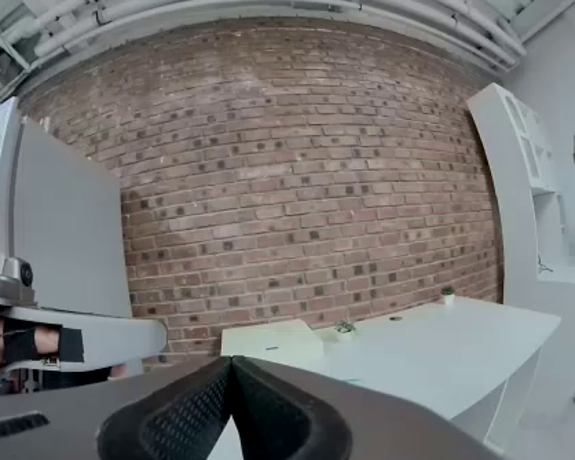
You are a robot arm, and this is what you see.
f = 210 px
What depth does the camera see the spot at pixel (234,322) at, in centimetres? Depth: 79.3 centimetres.
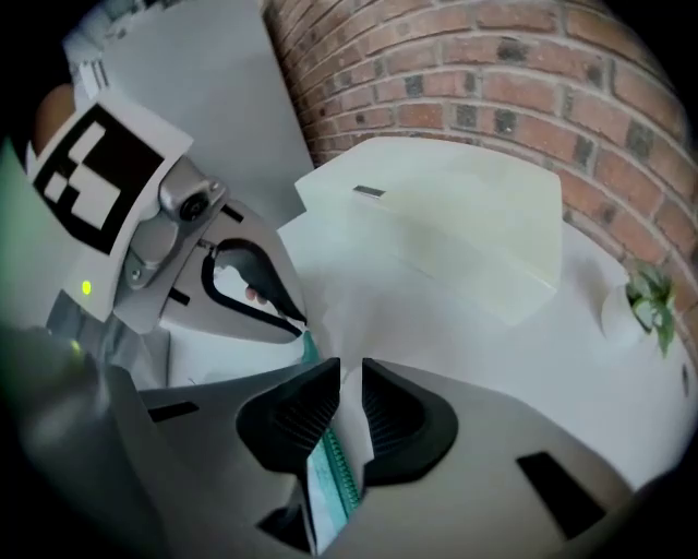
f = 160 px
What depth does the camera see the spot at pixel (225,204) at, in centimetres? Depth: 8.6 centimetres.
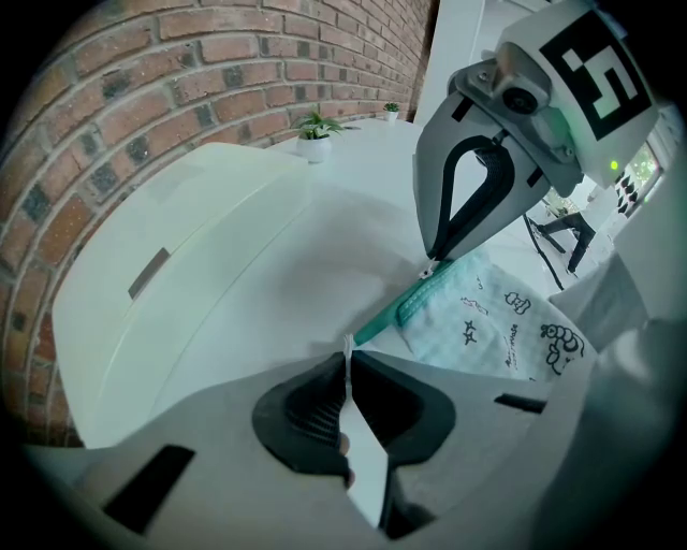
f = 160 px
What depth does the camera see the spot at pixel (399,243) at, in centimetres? Depth: 16.6 centimetres.
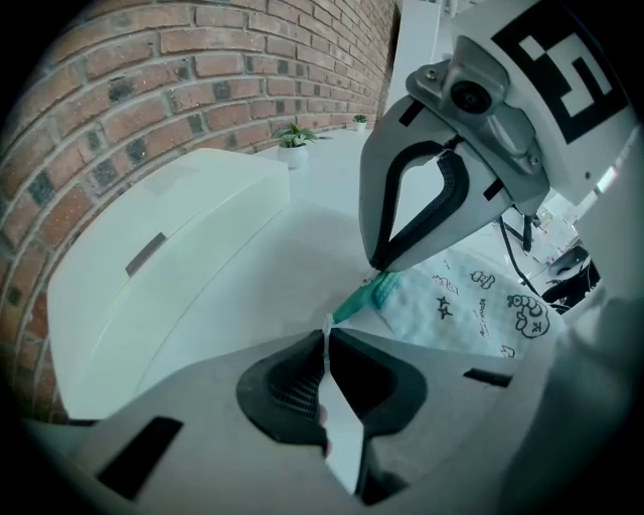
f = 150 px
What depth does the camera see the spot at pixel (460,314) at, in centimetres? Depth: 9.2 centimetres.
